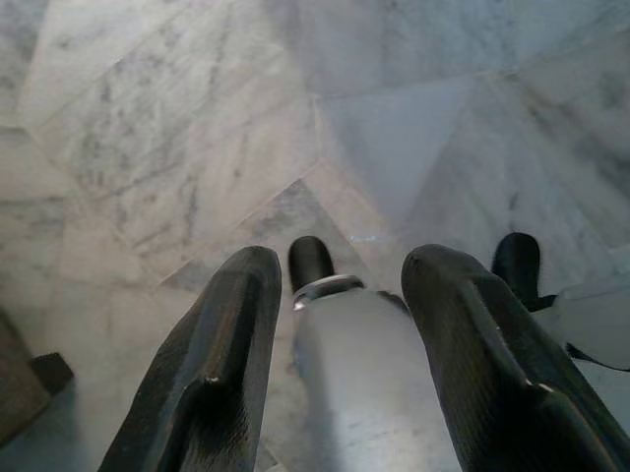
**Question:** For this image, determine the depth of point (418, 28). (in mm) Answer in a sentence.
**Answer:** The camera sees point (418, 28) at a depth of 615 millimetres.

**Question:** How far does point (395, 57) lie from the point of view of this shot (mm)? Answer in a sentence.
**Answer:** In camera coordinates, point (395, 57) has a depth of 618 millimetres.

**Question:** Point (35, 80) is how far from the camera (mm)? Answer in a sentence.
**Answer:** As far as I can tell, point (35, 80) is 626 millimetres from the camera.

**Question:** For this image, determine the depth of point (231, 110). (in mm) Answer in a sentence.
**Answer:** The camera sees point (231, 110) at a depth of 627 millimetres.

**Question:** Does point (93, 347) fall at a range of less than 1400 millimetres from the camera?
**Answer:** yes

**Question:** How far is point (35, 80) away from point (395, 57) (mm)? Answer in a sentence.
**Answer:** The distance from point (35, 80) to point (395, 57) is 562 millimetres.

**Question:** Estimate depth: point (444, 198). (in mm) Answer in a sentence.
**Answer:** As far as I can tell, point (444, 198) is 636 millimetres from the camera.

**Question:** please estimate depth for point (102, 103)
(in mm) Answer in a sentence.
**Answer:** The camera sees point (102, 103) at a depth of 628 millimetres.

